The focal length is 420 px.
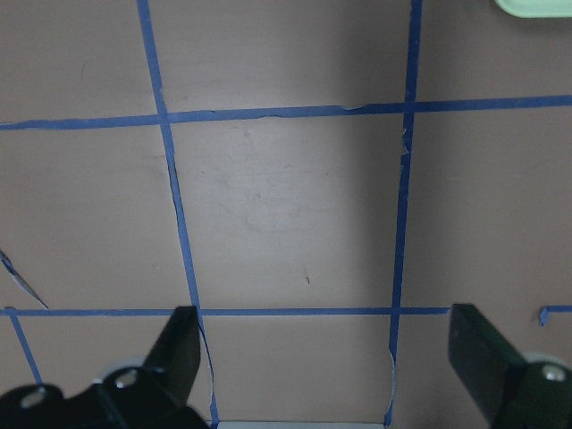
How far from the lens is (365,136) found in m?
0.41

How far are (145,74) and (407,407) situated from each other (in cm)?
51.6

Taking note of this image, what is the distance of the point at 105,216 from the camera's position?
46.3cm

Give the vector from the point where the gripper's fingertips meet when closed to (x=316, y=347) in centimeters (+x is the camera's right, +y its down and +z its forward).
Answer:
(1.8, 12.9, 36.4)

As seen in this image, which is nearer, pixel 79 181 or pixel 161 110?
pixel 161 110

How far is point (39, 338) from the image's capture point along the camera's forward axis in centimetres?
54.2

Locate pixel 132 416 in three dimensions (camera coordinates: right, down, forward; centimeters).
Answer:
(-3.1, 4.0, 8.2)

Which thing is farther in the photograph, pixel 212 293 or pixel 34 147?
pixel 212 293

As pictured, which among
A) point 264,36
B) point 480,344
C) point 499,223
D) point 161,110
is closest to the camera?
point 480,344

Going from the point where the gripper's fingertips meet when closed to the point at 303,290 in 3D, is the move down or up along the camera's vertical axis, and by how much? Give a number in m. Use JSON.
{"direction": "down", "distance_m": 0.051}

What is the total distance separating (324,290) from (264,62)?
10.23 inches

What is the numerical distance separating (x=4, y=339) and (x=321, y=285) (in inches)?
16.65

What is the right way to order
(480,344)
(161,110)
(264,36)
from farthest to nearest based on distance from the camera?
(161,110) > (264,36) > (480,344)

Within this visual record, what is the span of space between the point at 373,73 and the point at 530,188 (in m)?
0.20

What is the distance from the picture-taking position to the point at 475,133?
0.41 m

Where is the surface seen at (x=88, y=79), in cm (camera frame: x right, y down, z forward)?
(-19.7, -12.9, 40.2)

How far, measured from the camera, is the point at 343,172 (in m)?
0.43

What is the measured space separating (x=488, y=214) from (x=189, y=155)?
0.32m

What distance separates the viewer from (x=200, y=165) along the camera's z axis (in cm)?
43.2

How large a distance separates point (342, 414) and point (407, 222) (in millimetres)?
297

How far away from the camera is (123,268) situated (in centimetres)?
49.0

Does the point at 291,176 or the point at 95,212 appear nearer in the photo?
the point at 291,176

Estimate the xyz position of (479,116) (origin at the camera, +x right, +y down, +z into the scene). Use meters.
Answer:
(0.177, -0.092, 0.398)

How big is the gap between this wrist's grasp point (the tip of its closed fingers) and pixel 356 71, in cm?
28.8

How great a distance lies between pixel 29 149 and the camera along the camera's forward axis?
1.427 feet

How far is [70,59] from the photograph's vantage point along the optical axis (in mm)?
395

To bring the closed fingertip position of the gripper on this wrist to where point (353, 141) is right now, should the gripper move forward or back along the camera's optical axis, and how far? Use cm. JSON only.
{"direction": "forward", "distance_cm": 25.4}
